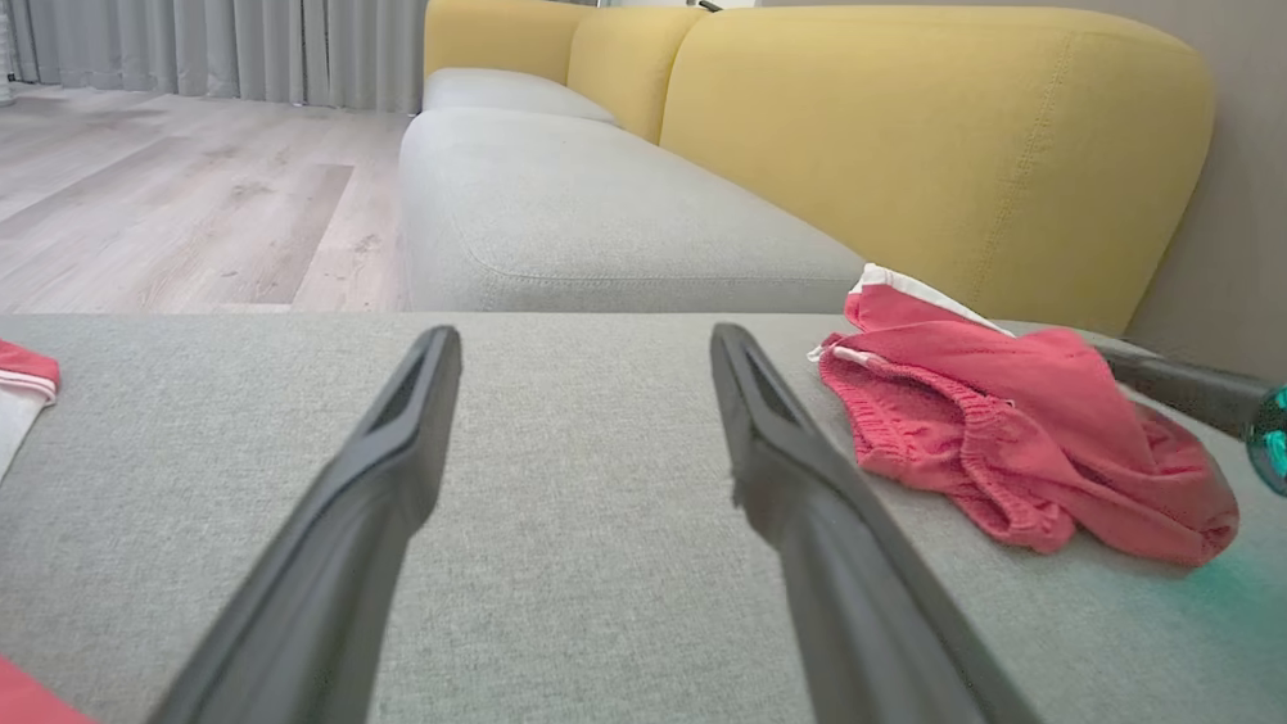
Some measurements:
the garment at x=994, y=419 - width ... 10 centimeters
the pale seat cushion at x=565, y=220 distance from the yellow backrest at x=976, y=136 ... 51 centimeters
